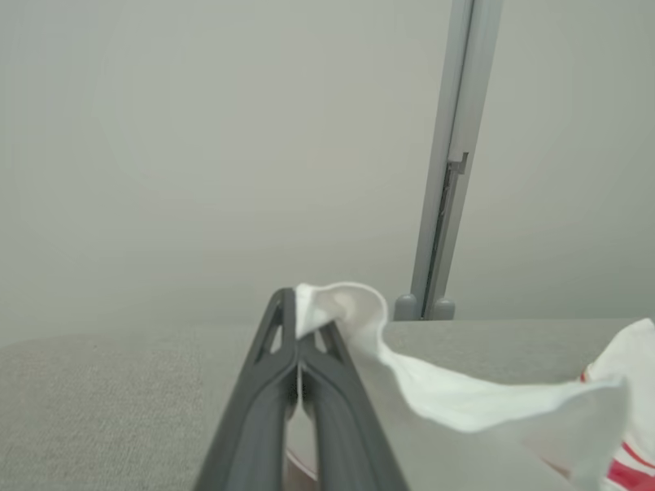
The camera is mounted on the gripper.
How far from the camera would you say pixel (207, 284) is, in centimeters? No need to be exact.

It's about 71 cm away.

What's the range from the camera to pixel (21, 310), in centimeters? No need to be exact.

Approximately 70 cm.

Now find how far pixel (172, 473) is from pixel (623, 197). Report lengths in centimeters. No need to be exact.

Just about 80 cm.

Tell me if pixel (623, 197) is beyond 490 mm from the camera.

yep

